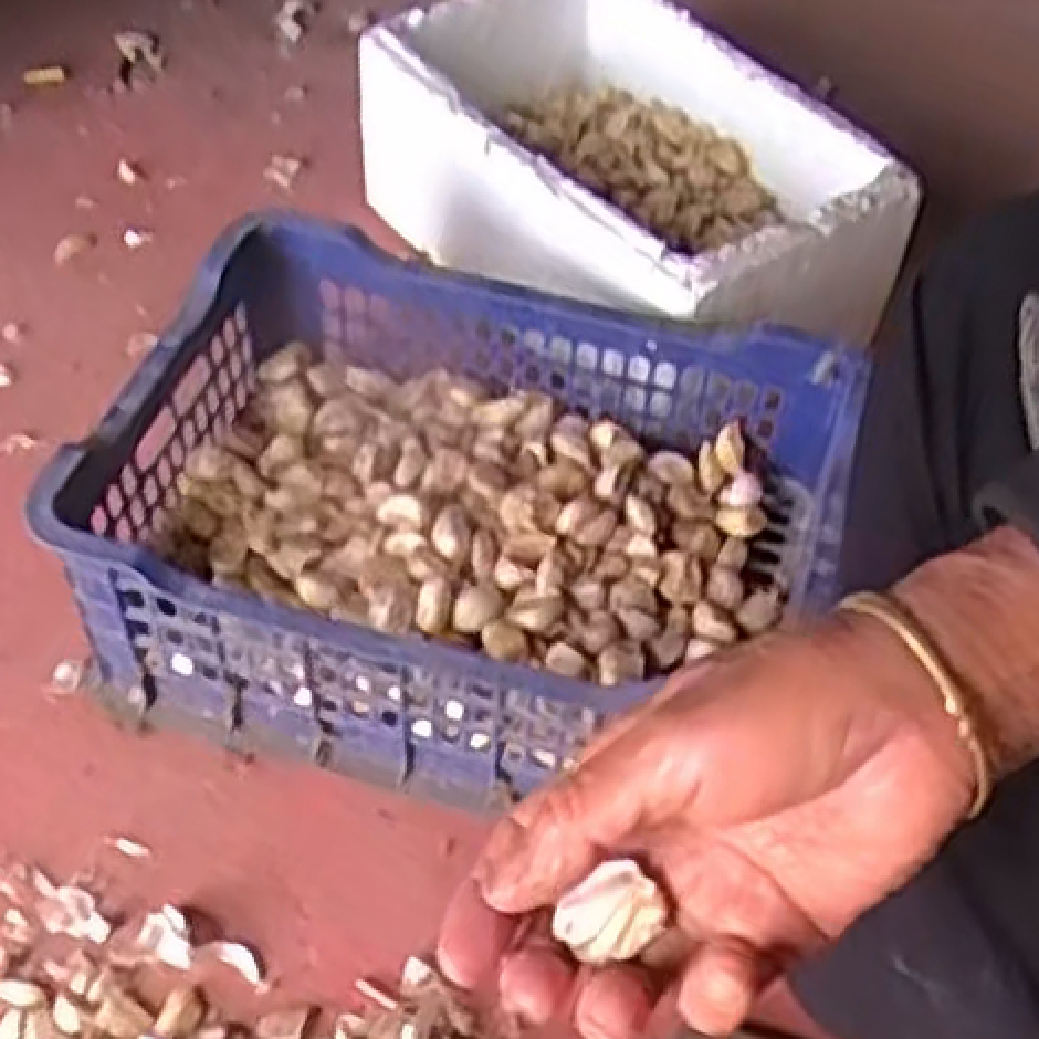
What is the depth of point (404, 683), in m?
0.708
